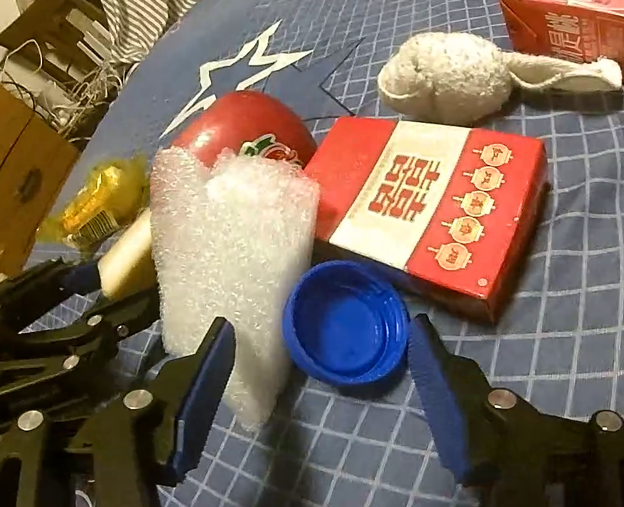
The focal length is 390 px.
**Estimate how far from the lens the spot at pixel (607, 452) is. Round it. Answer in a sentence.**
The spot at pixel (607, 452) appears at a camera distance of 5 centimetres.

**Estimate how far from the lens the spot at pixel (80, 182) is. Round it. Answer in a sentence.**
The spot at pixel (80, 182) appears at a camera distance of 43 centimetres.

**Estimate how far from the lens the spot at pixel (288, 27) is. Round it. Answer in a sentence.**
The spot at pixel (288, 27) appears at a camera distance of 32 centimetres.

